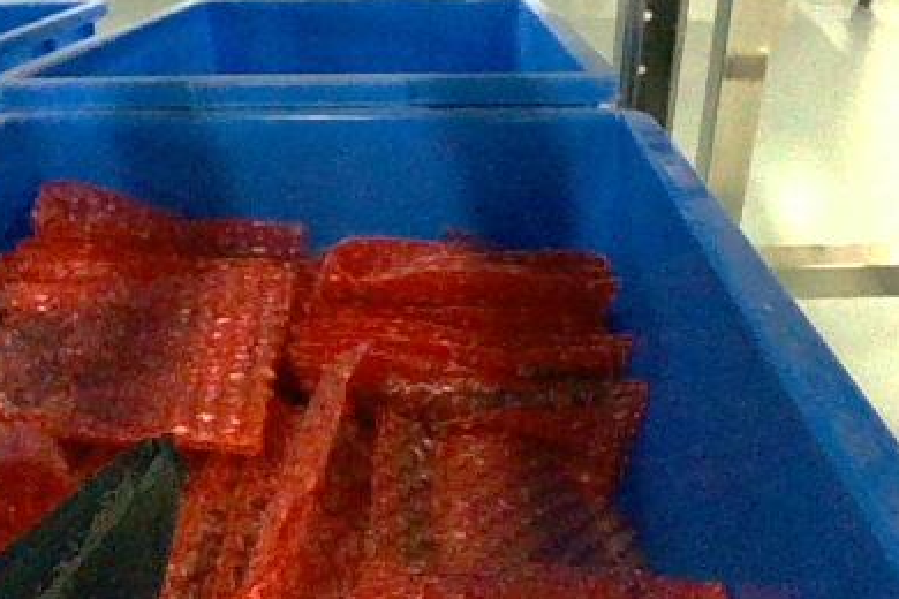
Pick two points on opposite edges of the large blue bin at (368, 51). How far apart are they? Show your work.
Actual size ≈ 34.6 cm
Opposite edges: (53, 54), (590, 49)
Size in pixels = √((590 − 53)² + (54 − 49)²) = 537 px
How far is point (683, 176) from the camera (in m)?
0.389
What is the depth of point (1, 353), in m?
0.389
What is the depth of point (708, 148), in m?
0.807
